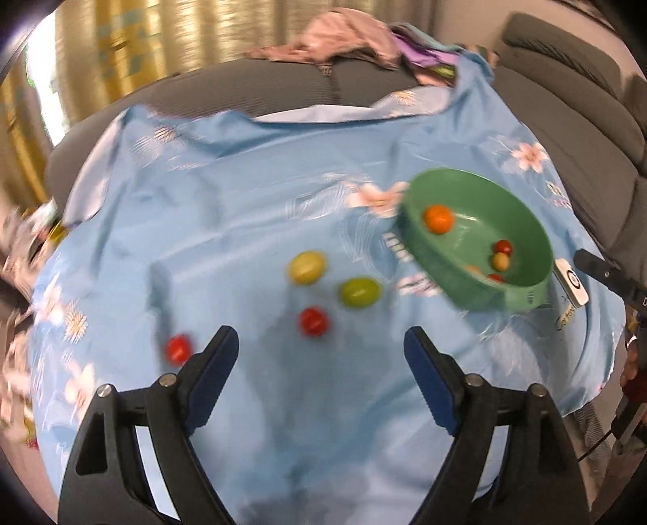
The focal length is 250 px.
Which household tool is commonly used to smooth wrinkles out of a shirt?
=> An iron
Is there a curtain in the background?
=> Yes, there is.
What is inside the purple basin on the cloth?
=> The basin is green, not purple, and it holds a few small round tomato-like items.
Does the red tomato at (313, 321) or the blue cloth at (251, 170) sit farther from the camera?
=> The blue cloth.
I'm curious how wide the red tomato at (313, 321) is. [cm] Round it.
=> 3 cm.
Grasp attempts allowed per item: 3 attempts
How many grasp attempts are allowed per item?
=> 3 attempts
Say how far the red tomato at (313, 321) is from the blue cloth at (251, 170). [cm] Round it.
=> 32 cm.
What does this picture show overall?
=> A gripper's two dark jaws reach over a floral cloth spread on a couch, with small tomato-like items scattered on it and a basin holding a few more.
